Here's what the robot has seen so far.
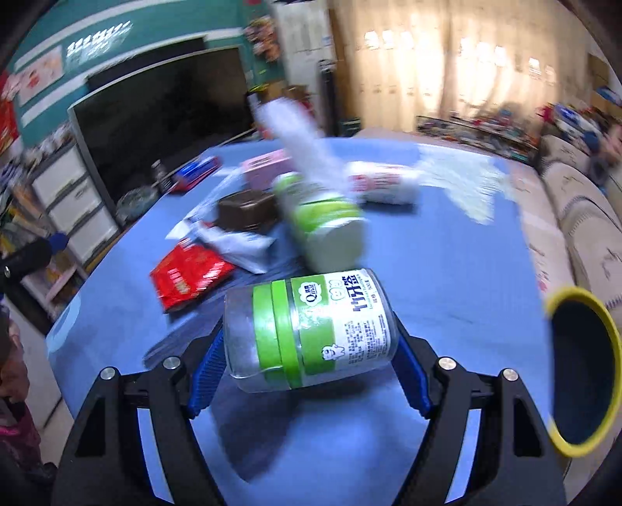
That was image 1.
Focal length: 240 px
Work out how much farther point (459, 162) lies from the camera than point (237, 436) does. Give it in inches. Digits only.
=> 7.1
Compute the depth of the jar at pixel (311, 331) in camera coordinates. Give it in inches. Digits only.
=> 3.4
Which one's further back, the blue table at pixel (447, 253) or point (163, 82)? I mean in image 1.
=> point (163, 82)
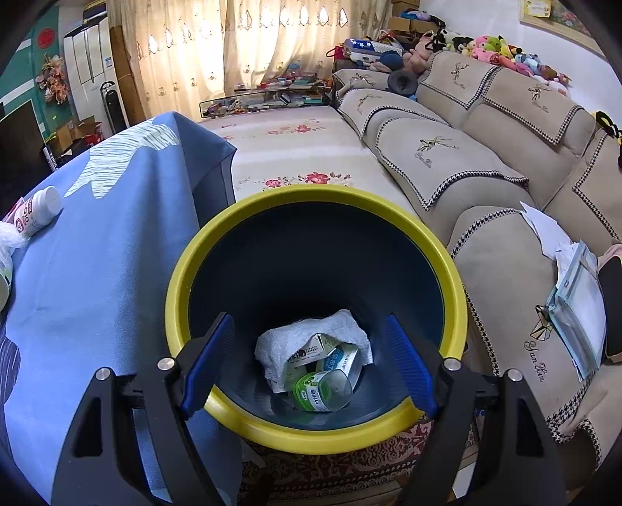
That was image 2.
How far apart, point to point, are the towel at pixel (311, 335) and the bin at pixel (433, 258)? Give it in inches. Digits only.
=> 6.1
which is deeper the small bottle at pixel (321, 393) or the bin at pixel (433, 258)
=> small bottle
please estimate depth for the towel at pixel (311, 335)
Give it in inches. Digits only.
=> 10.3
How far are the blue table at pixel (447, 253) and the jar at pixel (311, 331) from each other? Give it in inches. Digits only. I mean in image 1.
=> 7.2
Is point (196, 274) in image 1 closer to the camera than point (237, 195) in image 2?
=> yep
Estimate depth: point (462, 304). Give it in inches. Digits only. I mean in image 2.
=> 6.0
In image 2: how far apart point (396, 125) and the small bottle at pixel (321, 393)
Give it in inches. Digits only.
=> 44.9
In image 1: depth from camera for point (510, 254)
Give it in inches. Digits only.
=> 7.4
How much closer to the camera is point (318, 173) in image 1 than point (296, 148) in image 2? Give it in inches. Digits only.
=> 44.2
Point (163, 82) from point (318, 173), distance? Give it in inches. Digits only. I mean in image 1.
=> 68.1
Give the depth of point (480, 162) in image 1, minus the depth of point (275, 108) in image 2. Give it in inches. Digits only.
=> -64.5
